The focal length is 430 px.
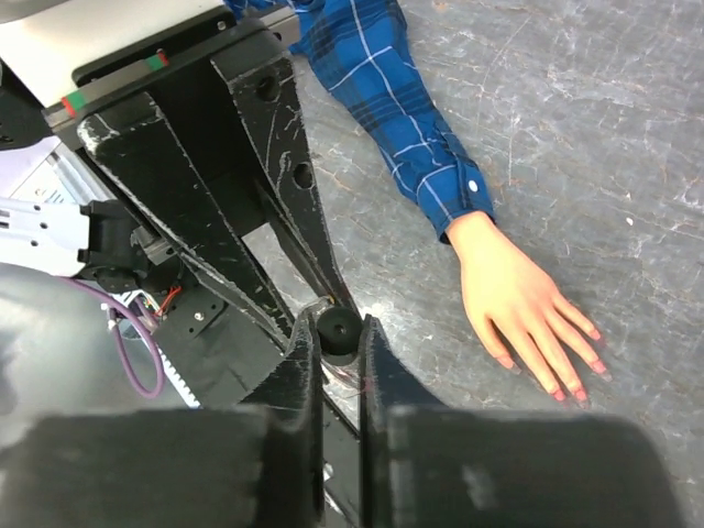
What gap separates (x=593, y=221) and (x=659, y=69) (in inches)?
7.30

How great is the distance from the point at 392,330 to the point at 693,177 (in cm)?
34.1

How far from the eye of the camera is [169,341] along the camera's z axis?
21.02 inches

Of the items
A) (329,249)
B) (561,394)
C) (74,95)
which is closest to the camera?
(74,95)

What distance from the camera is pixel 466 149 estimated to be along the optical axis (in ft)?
1.624

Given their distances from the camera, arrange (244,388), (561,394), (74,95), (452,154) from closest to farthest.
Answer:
(74,95)
(561,394)
(452,154)
(244,388)

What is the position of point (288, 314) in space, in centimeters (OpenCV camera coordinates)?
(-2.4, 1.9, 16.6)

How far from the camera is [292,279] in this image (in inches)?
20.27

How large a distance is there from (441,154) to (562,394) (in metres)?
0.270

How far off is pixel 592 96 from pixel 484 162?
0.136 m

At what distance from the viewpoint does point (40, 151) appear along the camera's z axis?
672 millimetres

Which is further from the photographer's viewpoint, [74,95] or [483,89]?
[483,89]

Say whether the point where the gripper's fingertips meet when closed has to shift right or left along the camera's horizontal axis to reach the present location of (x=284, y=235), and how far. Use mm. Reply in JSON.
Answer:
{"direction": "left", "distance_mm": 27}

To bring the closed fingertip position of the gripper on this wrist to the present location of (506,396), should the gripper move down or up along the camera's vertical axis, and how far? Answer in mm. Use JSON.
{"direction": "down", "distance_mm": 110}

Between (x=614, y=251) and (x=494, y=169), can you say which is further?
(x=494, y=169)

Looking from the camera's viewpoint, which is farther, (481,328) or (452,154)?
(452,154)

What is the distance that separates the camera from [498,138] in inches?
19.21

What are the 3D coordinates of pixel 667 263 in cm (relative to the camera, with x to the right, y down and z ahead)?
(30.9, -0.1, 41.5)

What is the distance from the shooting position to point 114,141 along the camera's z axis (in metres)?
0.111

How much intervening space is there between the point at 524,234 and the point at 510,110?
15.0 centimetres

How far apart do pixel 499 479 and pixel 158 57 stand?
132 mm

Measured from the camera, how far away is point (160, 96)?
121 mm

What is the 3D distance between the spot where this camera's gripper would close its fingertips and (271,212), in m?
0.067

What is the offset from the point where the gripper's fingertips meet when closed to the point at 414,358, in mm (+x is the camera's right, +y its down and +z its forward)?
(70, 78, 309)

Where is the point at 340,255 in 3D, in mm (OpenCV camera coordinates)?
(-11, -11, 506)

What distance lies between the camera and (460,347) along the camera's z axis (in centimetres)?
44.8

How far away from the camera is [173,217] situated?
13.2cm
